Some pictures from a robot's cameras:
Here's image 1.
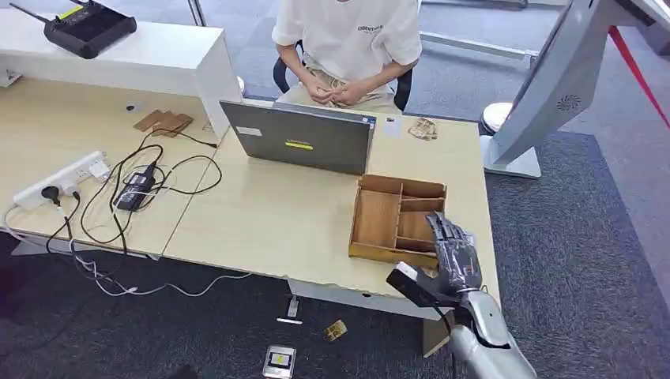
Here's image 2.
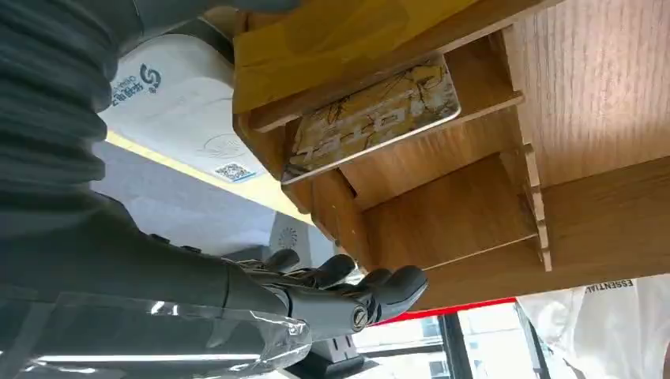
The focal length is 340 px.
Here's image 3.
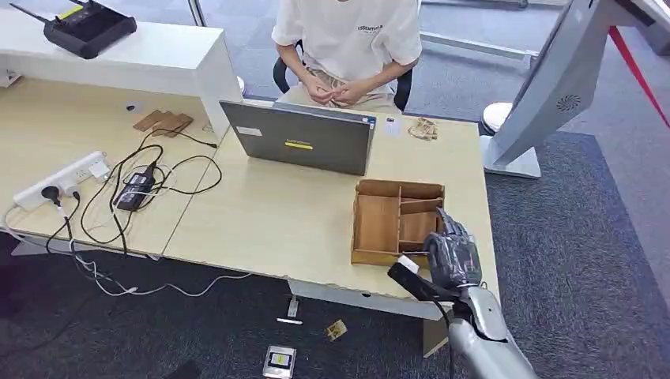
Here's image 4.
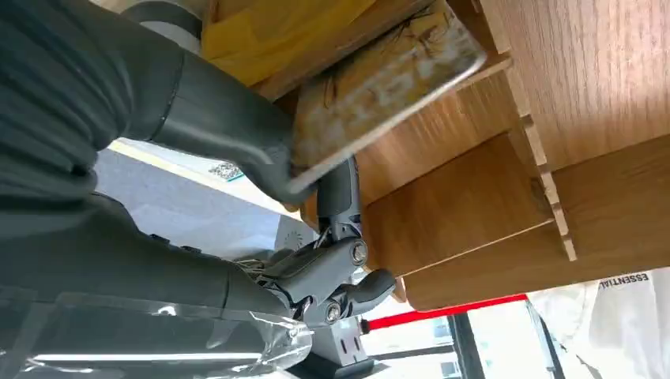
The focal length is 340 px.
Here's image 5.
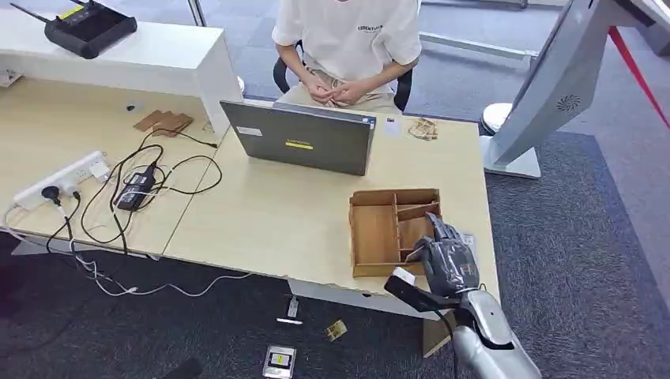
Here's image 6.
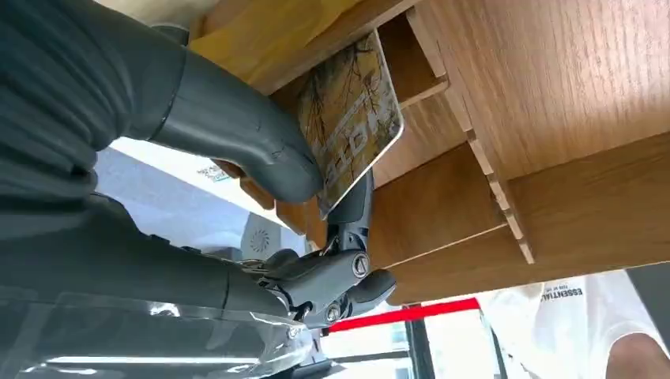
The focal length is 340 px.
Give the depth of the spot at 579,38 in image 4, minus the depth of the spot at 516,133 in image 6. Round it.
-6 cm
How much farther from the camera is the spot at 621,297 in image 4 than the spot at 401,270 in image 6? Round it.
42 cm
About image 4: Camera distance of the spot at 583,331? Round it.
69 cm
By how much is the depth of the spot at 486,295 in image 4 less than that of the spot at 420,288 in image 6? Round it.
4 cm
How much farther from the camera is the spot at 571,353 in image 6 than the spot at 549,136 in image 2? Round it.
53 cm
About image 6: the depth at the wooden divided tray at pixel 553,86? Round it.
18 cm
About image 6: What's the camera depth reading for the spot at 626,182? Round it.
20 cm
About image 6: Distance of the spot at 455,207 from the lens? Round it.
21 cm
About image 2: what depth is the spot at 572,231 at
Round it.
19 cm
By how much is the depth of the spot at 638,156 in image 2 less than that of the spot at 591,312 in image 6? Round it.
53 cm
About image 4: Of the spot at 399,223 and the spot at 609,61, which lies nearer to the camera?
The spot at 609,61
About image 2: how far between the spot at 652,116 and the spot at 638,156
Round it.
3 cm
